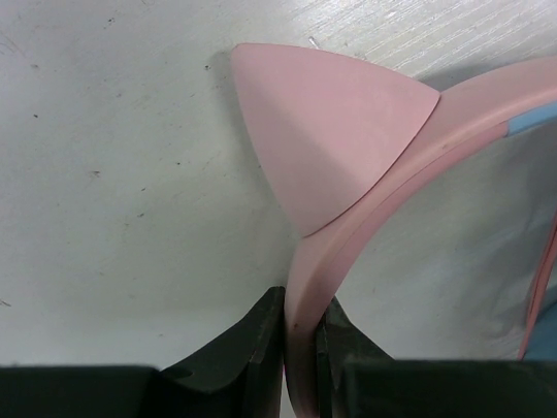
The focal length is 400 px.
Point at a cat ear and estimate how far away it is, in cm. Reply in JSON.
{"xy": [324, 145], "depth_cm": 9.8}
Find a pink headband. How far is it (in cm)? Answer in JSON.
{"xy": [396, 165], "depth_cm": 9.4}
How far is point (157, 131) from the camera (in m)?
0.11
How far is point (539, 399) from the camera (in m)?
0.03
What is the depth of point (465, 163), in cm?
13.4
